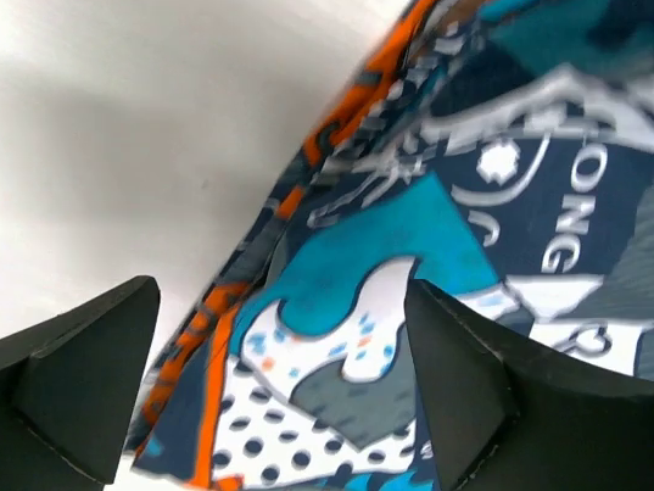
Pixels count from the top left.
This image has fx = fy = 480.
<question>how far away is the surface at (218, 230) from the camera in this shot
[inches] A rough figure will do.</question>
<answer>7 inches.</answer>
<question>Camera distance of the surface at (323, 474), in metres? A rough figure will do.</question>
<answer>0.28 metres.</answer>
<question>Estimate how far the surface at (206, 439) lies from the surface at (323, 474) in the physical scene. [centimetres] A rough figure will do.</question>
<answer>8 centimetres.</answer>
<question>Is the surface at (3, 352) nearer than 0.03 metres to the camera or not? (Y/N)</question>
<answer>N.</answer>
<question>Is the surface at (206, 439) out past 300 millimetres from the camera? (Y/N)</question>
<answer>N.</answer>
